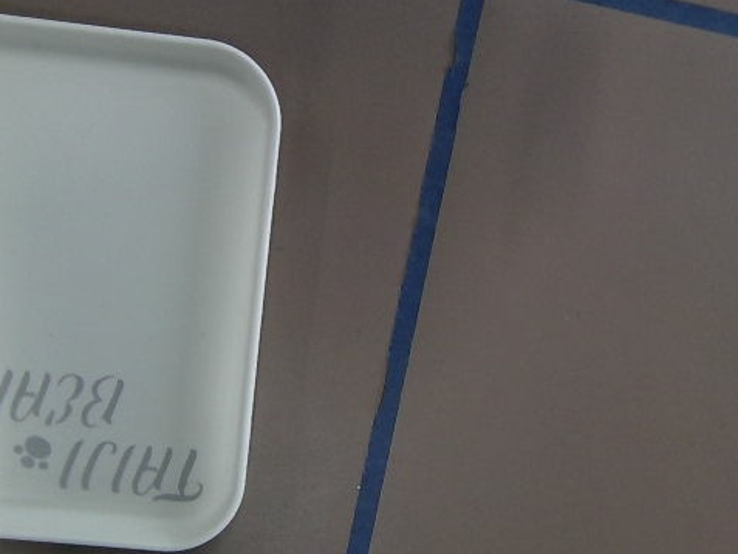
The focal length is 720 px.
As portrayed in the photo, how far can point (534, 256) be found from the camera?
0.332 meters

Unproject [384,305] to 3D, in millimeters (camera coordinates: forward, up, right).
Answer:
(329, -13, 7)

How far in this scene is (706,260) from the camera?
33.9cm

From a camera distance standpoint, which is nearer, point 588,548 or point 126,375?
point 126,375

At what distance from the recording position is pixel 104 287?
0.316 metres

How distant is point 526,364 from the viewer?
1.107ft

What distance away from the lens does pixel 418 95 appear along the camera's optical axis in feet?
1.049

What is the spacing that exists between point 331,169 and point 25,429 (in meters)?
0.180

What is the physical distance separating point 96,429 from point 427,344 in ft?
0.509

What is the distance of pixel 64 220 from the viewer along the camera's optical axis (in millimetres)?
311

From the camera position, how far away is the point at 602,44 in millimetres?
324

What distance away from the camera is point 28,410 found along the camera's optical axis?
0.319 m

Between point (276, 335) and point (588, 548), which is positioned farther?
point (588, 548)

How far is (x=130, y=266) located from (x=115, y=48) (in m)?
0.094

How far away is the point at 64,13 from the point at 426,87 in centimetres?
16.0

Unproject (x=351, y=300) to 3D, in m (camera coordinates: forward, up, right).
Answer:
(0.327, -0.011, -0.008)

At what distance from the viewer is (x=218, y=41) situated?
0.309 metres

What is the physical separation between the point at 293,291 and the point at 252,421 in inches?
2.48

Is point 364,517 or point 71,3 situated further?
point 364,517

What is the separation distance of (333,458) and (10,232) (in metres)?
0.176

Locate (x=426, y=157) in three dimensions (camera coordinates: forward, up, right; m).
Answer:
(0.323, 0.054, 0.026)
